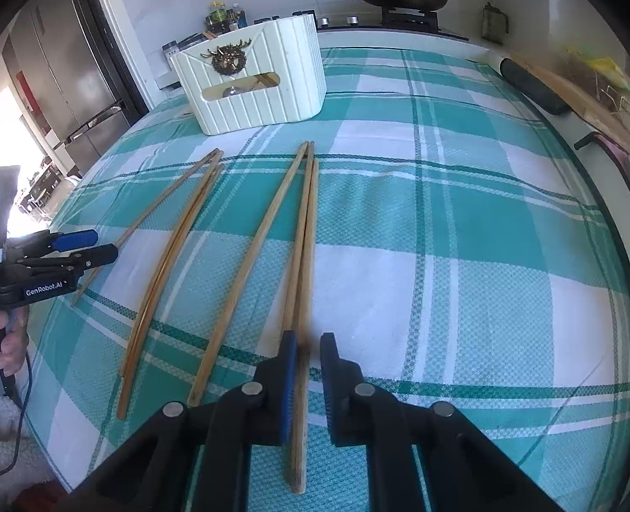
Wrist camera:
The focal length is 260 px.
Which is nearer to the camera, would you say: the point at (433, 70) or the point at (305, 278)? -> the point at (305, 278)
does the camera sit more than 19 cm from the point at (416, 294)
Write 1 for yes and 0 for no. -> 0
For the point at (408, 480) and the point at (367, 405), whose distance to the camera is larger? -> the point at (367, 405)
